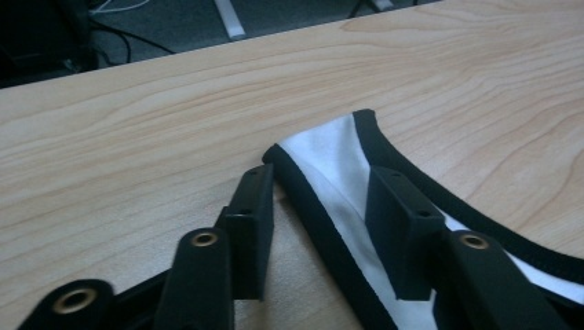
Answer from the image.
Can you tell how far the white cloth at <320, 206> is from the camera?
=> 4.3 inches
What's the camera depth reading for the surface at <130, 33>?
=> 50.5 inches
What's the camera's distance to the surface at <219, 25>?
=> 52.5 inches
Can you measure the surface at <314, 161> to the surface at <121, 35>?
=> 58.6 inches
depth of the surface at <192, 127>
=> 5.2 inches
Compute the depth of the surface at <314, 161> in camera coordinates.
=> 4.2 inches
